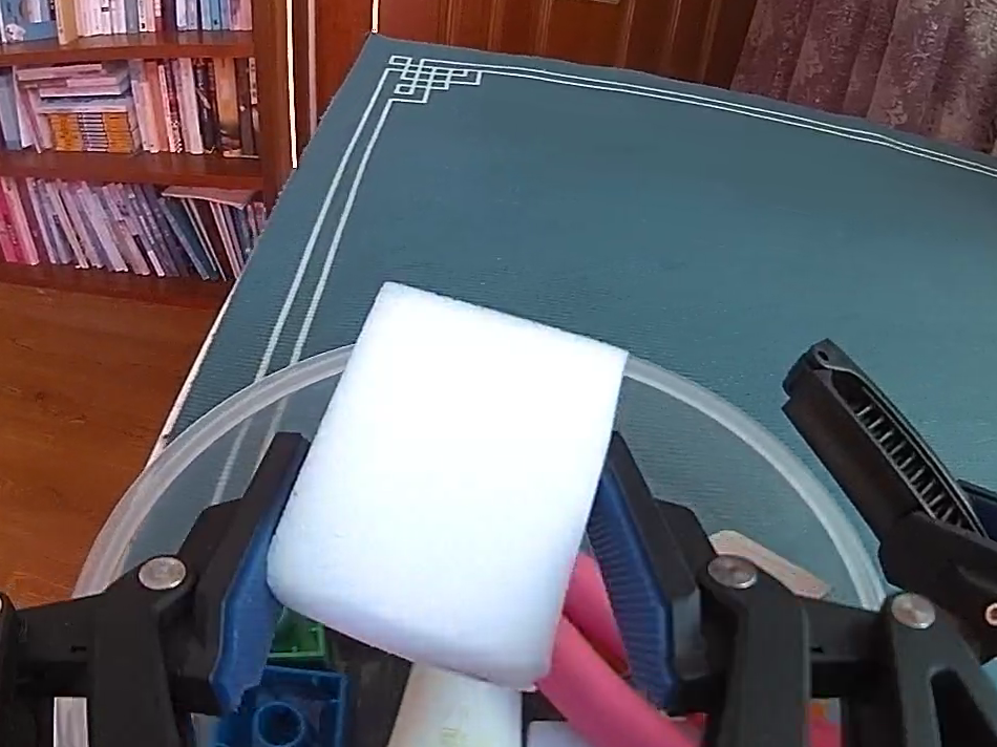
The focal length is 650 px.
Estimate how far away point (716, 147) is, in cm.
42.2
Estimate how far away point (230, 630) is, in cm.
7.0
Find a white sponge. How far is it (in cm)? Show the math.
Position in the image: (439, 506)
Edge pixels: (311, 446), (585, 522)
Apparent size = √((585 − 311)² + (522 − 446)²) = 284 px
True size ≈ 4.4 cm
Distance from the camera = focal length × true size ÷ apparent size = 650 × 4.4 ÷ 284 = 10.1 cm
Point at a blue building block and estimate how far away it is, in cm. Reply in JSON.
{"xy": [288, 732], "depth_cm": 12.4}
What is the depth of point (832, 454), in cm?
14.1
